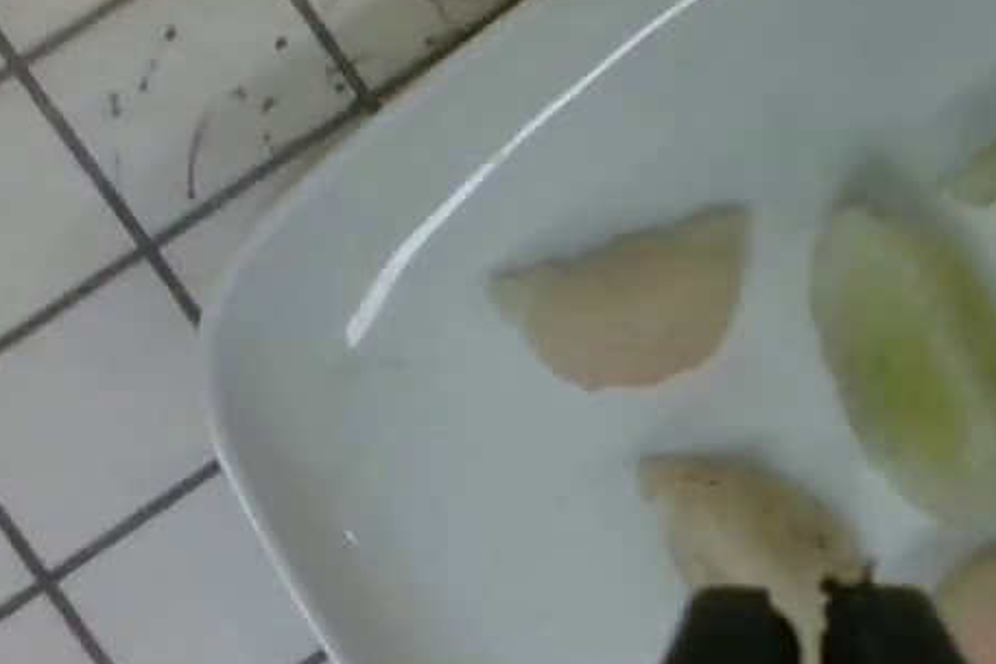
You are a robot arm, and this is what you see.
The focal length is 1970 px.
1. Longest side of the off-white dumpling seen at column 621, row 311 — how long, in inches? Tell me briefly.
Probably 1.6 inches.
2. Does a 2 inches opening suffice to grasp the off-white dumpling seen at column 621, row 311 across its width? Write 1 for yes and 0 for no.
1
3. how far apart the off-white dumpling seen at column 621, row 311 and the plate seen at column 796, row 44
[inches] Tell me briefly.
Just about 2.3 inches.
